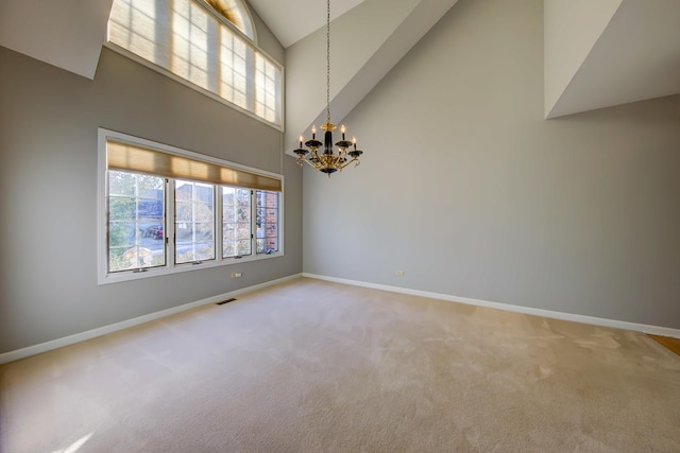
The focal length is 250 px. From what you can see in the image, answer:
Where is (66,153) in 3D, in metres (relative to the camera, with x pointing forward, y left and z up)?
(2.74, 3.01, 0.81)

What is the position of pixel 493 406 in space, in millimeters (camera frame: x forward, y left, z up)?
(1869, -1153, -1357)

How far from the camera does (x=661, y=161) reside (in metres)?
3.13

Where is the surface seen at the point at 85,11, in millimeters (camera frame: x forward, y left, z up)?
(2020, 2066, 1751)

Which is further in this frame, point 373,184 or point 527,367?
point 373,184

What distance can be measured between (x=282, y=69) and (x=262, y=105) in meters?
1.07

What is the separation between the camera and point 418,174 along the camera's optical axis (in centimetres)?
464

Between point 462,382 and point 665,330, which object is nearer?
point 462,382

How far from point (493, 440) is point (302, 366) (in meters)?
1.57

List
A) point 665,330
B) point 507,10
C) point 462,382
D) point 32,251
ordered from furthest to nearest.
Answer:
point 507,10 → point 665,330 → point 32,251 → point 462,382

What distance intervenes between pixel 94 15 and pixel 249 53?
3.12 metres

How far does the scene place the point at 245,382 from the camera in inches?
84.7

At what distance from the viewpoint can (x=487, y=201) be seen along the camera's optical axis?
161 inches

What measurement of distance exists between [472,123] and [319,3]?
345 cm

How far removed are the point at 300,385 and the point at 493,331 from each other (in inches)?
99.4

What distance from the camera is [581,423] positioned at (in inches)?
67.8

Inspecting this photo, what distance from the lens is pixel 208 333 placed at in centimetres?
307

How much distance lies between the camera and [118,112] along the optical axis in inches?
122

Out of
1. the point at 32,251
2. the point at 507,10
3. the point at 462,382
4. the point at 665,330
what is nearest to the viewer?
the point at 462,382

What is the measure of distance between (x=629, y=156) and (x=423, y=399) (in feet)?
13.4

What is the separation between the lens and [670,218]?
122 inches

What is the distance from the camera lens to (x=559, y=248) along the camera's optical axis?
3625mm

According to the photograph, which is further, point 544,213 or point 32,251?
point 544,213
